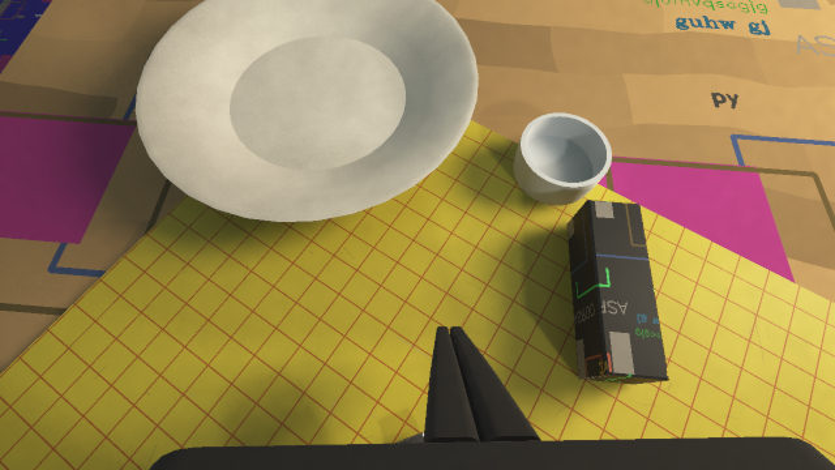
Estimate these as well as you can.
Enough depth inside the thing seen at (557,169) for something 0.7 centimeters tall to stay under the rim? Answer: yep
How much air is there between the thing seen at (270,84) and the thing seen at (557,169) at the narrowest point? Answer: 2.4 centimeters
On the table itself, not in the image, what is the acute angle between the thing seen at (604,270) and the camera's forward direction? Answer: 4°
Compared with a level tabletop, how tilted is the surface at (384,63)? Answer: 2°
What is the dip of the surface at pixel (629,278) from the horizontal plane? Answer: 0°
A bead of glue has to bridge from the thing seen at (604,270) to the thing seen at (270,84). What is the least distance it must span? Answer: 5.9 centimeters
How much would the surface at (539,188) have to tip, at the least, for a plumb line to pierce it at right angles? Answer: 87°
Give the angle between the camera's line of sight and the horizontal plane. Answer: 66°
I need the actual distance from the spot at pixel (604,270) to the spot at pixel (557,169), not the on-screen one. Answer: 6.1 centimeters
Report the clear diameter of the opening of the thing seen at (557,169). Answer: 3.6 centimeters
